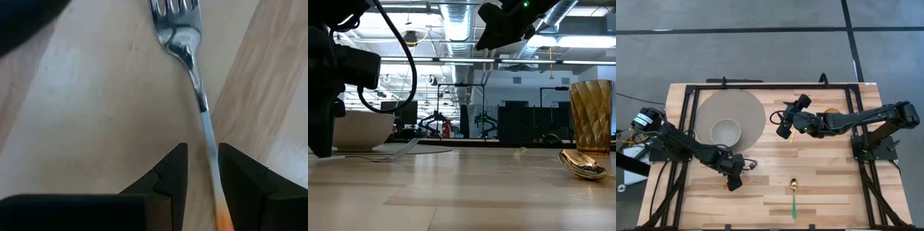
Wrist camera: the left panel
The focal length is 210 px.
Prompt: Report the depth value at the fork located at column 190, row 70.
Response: 11.0 centimeters

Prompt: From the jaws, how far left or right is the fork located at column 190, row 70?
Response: Left by 0.7 centimeters

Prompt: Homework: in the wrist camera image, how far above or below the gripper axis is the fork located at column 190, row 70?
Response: Up by 4.1 centimeters

